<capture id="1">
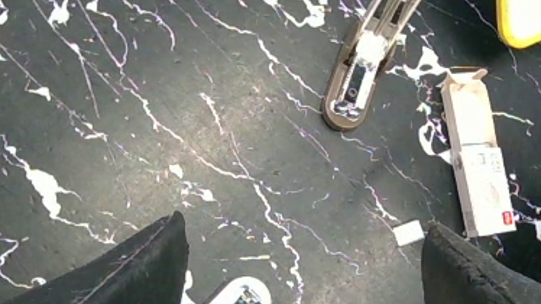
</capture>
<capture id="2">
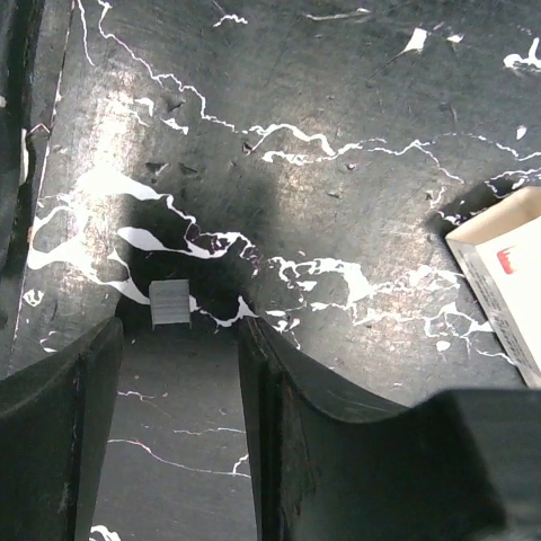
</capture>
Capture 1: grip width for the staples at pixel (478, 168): 3.2 cm
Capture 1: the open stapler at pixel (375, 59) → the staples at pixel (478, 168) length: 9.3 cm
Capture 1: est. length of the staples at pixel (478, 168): 10.6 cm
